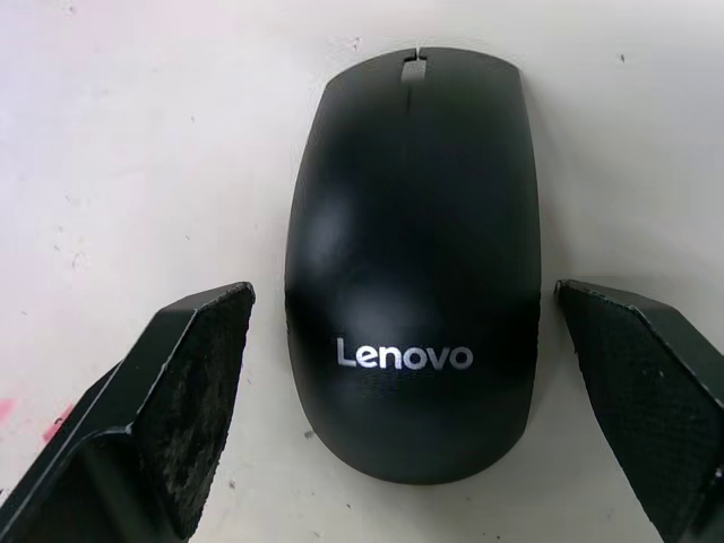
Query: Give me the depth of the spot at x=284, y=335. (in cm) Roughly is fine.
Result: 11 centimeters, roughly.
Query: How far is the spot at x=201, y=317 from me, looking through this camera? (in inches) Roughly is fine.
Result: It's roughly 3 inches from the lens.
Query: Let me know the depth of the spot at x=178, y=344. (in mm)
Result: Estimated at 64 millimeters.
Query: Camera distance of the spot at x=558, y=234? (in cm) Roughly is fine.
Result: About 11 centimeters from the camera.
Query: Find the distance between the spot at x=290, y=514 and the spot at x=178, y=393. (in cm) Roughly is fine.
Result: approx 5 centimeters
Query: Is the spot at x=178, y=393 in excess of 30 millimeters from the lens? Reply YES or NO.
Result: YES
